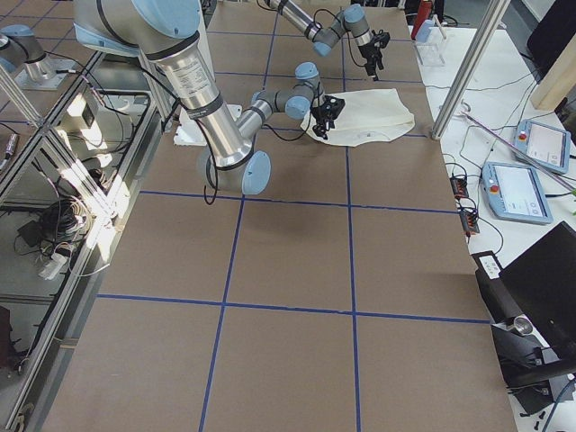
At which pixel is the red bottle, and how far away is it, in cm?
(422, 13), 197.8 cm
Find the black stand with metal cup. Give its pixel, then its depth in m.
(535, 380), 0.954 m
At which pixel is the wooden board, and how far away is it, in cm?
(559, 82), 159.1 cm
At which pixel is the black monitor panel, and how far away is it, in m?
(542, 276), 0.861 m
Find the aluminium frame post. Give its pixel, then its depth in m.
(472, 66), 1.140 m
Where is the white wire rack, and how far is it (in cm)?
(430, 51), 200.9 cm
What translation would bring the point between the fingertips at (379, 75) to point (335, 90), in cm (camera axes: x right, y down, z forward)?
-19.5, 4.3, 7.9
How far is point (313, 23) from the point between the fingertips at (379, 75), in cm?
38.4
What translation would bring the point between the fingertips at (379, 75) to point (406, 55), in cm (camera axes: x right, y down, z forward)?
22.2, -21.8, 26.8
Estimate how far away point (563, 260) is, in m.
0.791
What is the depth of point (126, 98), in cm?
276.3
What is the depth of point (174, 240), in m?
1.149
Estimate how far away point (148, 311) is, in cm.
100.6
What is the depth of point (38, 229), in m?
1.993
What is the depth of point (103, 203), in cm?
205.7
